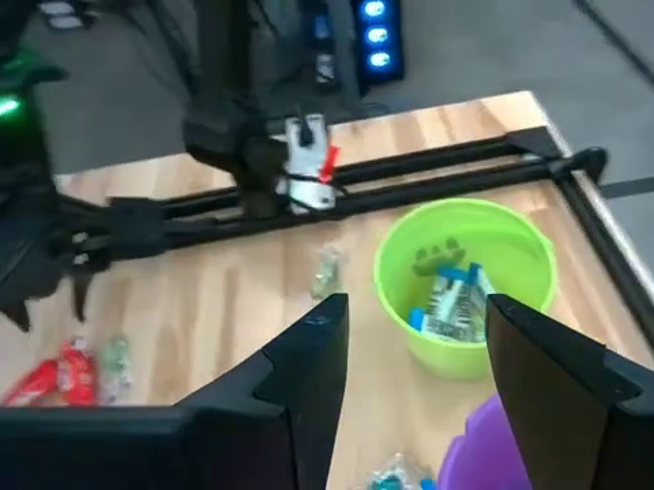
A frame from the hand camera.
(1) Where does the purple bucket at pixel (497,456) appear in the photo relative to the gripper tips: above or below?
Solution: below
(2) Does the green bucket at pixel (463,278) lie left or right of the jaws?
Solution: right
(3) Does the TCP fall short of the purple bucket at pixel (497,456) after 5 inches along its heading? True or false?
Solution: true
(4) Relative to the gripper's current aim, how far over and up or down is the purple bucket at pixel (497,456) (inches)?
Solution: 2.8 inches to the right, 8.1 inches down
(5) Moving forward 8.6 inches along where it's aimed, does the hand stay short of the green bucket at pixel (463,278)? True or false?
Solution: true
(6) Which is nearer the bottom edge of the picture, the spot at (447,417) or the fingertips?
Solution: the spot at (447,417)
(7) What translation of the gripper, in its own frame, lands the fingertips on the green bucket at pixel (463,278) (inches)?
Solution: 2.6 inches to the right, 5.3 inches down, 12.2 inches forward
